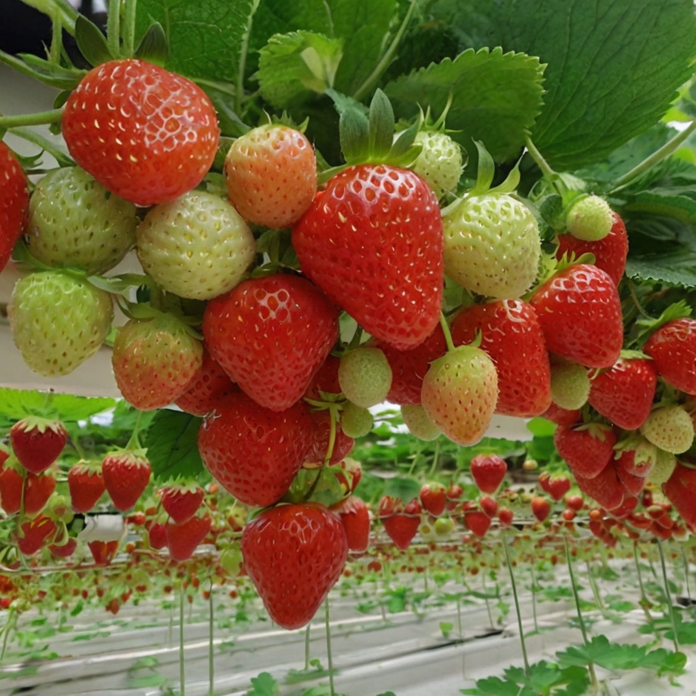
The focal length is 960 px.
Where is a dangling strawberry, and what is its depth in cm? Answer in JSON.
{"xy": [294, 559], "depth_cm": 31.4}
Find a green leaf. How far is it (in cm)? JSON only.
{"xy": [477, 96], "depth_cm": 34.0}
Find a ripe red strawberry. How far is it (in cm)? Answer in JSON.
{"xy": [377, 251], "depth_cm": 26.7}
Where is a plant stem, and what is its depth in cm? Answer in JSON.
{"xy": [517, 606], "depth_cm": 110.8}
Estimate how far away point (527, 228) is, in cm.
29.0
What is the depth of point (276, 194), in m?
0.262
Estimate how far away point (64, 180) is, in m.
0.251
